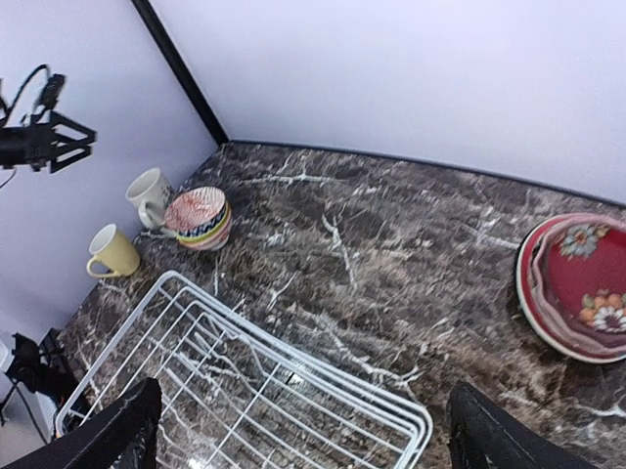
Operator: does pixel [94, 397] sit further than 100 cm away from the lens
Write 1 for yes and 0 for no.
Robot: 0
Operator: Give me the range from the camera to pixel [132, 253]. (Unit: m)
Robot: 0.674 m.
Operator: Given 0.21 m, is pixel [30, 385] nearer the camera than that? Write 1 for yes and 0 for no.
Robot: 0
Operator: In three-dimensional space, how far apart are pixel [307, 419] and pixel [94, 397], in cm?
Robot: roughly 42.0 cm
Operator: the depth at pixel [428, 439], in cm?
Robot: Pixel [428, 439] sits about 30.5 cm away.
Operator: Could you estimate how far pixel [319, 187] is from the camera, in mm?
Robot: Approximately 643 mm.
